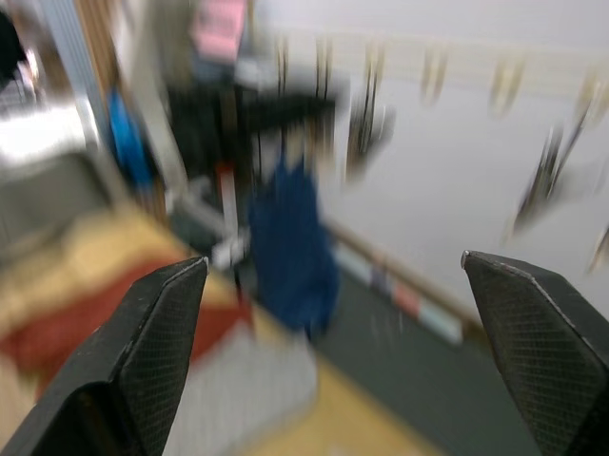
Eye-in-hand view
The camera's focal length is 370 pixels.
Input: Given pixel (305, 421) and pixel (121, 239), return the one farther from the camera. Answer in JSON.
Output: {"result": "pixel (121, 239)"}
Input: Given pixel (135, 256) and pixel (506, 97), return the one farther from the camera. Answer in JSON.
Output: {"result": "pixel (506, 97)"}
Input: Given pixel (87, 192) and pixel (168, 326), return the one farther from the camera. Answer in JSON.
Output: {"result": "pixel (87, 192)"}
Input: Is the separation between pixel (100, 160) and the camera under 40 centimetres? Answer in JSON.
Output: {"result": true}
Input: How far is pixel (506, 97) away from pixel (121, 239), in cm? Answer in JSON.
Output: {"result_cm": 80.7}
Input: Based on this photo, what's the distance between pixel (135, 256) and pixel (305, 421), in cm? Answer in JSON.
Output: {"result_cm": 28.5}
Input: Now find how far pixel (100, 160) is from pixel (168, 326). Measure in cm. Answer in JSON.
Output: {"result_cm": 12.1}
